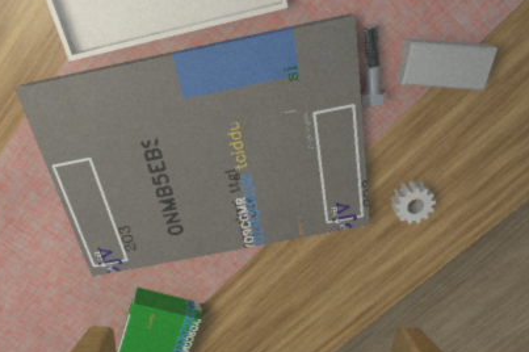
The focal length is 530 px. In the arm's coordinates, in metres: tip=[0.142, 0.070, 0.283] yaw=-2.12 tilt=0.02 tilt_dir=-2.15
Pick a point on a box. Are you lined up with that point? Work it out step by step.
Box: pixel (159, 329)
Spot straight below the gripper: (227, 62)
Offset right in the image ~ -0.058 m
Offset up in the image ~ -0.224 m
Image right, in the arm's axes = (cos(yaw), sin(yaw)) = (cos(-2.12), sin(-2.12)) = (-0.522, -0.853)
Image up, in the arm's axes = (-sin(yaw), cos(yaw)) = (0.853, -0.522)
Move = offset right * image right + offset up * image up = -0.058 * (-0.522, -0.853) + (-0.224) * (0.853, -0.522) = (-0.161, 0.166) m
Goal = tip + move = (0.142, 0.070) + (-0.161, 0.166) = (-0.019, 0.236) m
Distance to move = sqrt((-0.161)**2 + 0.166**2) = 0.231 m
Lined up (within 0.02 m)? 0.231 >= 0.02, so no
